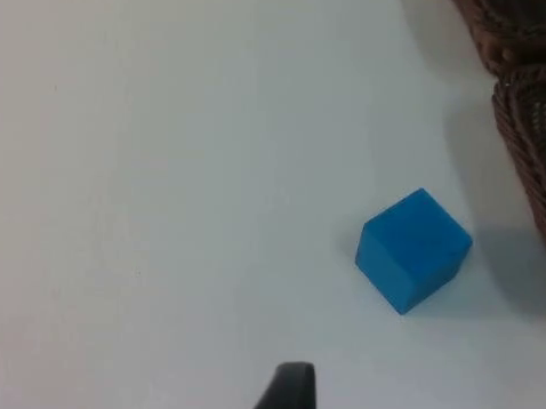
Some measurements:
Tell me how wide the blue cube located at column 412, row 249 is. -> about 7 centimetres
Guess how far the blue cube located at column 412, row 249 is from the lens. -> about 42 centimetres
